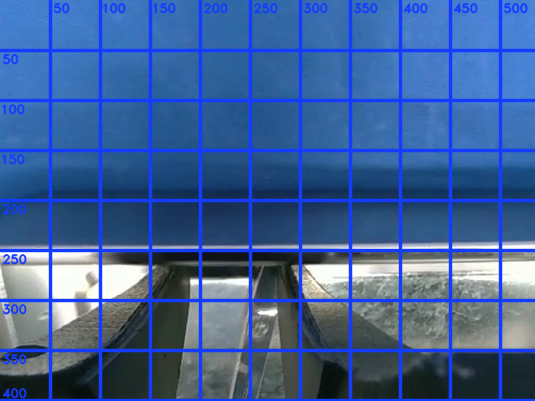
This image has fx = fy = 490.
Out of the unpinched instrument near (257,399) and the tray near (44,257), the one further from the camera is the unpinched instrument.
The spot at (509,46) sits 13.4 centimetres from the camera.
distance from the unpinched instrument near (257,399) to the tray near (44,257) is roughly 10.8 centimetres
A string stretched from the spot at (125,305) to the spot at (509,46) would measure 12.0 centimetres.
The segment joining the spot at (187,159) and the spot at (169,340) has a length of 5.4 centimetres.
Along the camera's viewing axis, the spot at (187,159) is 14.0 centimetres out.
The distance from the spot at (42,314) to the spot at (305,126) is 10.7 centimetres.
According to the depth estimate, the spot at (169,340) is 10.7 centimetres from the camera.
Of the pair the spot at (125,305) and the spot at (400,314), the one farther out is the spot at (400,314).
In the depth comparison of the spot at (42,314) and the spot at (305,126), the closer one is the spot at (305,126).
